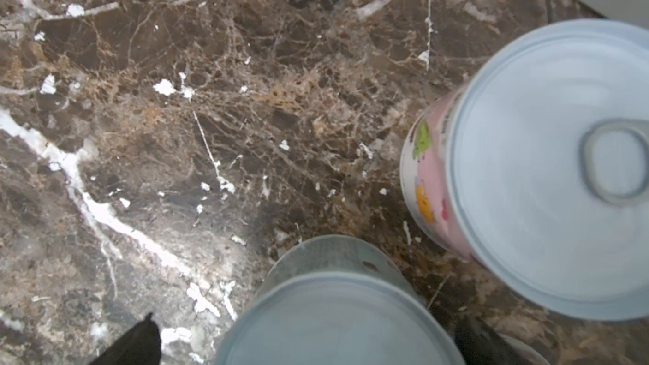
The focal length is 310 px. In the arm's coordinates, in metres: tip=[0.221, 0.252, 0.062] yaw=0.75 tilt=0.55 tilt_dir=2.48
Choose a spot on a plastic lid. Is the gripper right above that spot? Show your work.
Plastic lid: at (599, 154)
Where the gripper would land: (305, 334)
Gap right in the image ≈ 0.082 m
Gap up in the image ≈ 0.051 m
Image right, in the arm's axes = (cos(yaw), sin(yaw)) = (cos(0.75), sin(0.75)) = (0.732, 0.682)
Image up, in the arm's axes = (-sin(yaw), cos(yaw)) = (-0.682, 0.732)
Move = gap right · image right + gap up · image up = 0.082 · (0.732, 0.682) + 0.051 · (-0.682, 0.732) = (0.025, 0.093) m
New position = tip + move = (0.221, 0.252) + (0.025, 0.093) = (0.246, 0.345) m
Length of the move = √(0.025² + 0.093²) = 0.096 m
Lined up (within 0.02 m)? 0.096 ≥ 0.02, so no
